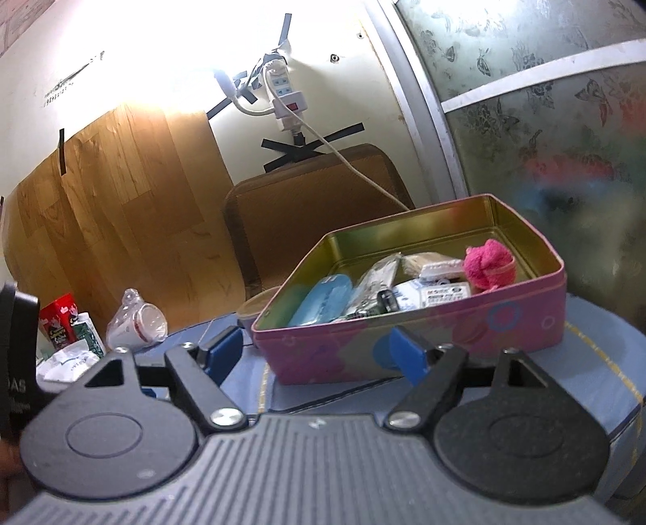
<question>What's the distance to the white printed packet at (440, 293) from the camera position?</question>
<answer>28.1 centimetres</answer>
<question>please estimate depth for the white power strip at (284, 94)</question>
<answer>53.3 centimetres</answer>
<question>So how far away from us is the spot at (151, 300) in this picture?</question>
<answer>62.8 centimetres</answer>
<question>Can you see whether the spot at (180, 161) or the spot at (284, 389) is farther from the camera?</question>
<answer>the spot at (180, 161)</answer>
